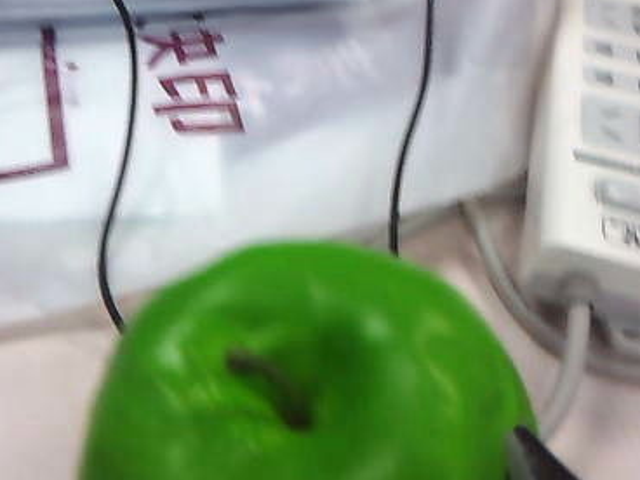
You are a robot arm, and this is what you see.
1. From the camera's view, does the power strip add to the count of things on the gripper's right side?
Yes
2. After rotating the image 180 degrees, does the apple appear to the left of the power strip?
No
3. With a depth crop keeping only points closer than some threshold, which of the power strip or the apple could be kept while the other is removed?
The apple
